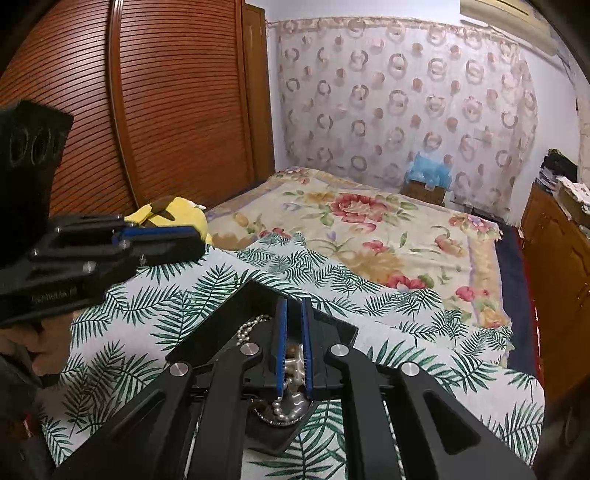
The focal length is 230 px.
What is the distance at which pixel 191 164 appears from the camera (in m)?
0.925

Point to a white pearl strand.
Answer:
(245, 326)

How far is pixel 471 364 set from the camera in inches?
6.86

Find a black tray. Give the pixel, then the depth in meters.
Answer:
(254, 295), 0.247 meters

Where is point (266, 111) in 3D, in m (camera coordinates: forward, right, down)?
(1.846, -0.265, -1.290)

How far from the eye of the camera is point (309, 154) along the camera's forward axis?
2075mm

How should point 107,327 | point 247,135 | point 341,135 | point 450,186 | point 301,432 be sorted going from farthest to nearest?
point 341,135
point 450,186
point 247,135
point 107,327
point 301,432

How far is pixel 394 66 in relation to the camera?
3.979 feet

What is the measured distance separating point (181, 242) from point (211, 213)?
87.0 cm

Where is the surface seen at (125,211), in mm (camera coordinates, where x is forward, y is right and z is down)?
(736, -691, -155)

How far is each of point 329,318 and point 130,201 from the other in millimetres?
930

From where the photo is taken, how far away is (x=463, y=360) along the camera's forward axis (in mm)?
182

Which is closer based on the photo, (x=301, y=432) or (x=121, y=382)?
(x=301, y=432)

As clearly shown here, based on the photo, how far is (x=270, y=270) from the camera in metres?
0.646

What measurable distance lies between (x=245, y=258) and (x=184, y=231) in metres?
0.638

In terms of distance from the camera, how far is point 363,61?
1.300 meters

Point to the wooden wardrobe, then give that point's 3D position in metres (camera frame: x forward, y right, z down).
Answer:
(166, 103), at (0.687, -0.532, -0.604)

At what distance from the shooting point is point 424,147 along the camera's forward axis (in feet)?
4.895

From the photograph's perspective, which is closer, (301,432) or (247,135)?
(301,432)

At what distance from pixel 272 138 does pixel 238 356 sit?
2368mm
